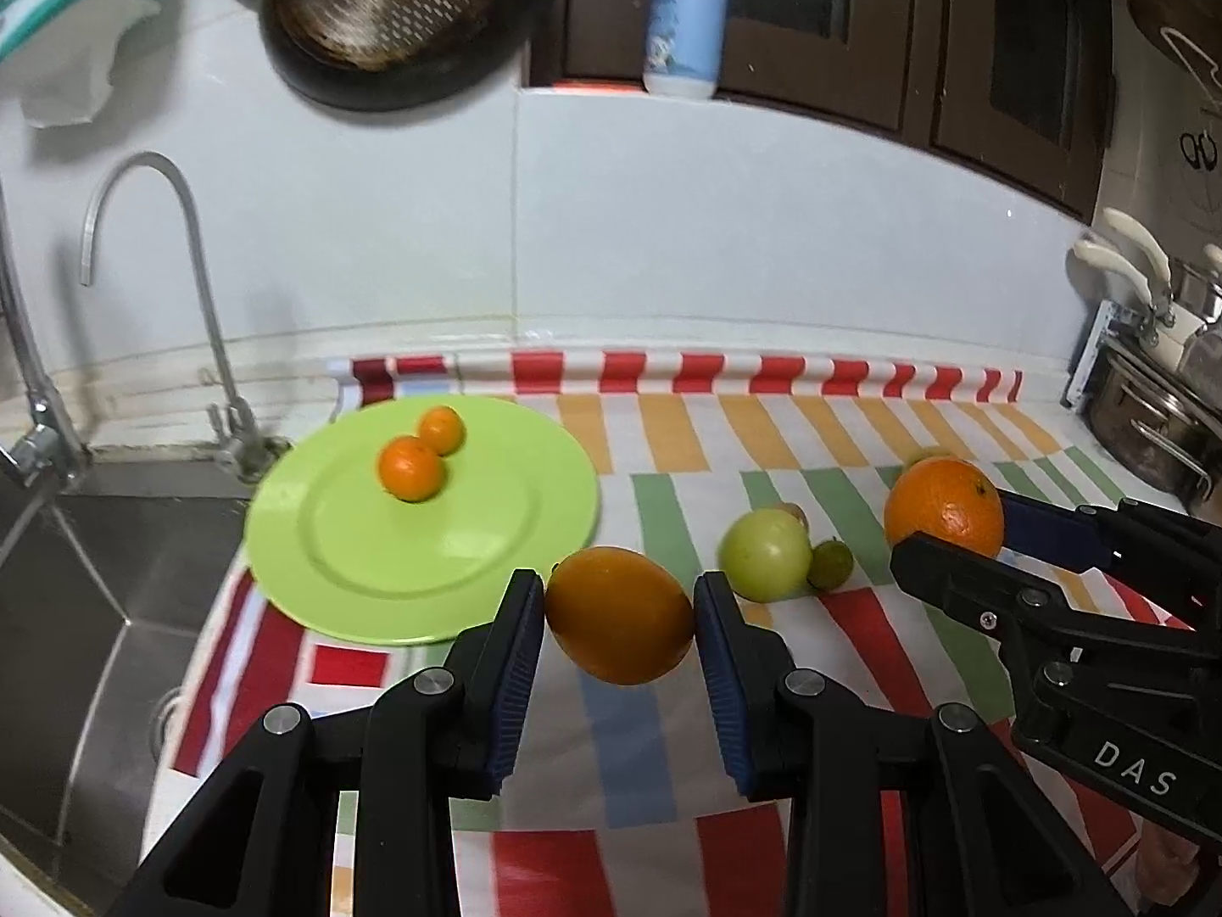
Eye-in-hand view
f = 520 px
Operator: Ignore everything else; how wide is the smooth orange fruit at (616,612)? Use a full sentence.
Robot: From the image, the width of the smooth orange fruit at (616,612) is estimated at 3.6 centimetres.
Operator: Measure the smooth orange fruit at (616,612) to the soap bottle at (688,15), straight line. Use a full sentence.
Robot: The distance of the smooth orange fruit at (616,612) from the soap bottle at (688,15) is about 40.6 centimetres.
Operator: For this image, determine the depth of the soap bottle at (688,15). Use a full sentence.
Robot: Along the camera's viewing axis, the soap bottle at (688,15) is 28.6 centimetres out.
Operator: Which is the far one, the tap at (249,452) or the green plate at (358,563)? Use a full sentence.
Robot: Of the pair the tap at (249,452) and the green plate at (358,563), the one farther out is the tap.
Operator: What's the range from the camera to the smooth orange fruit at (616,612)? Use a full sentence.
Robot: The smooth orange fruit at (616,612) lies at roughly 11.0 centimetres from the camera.
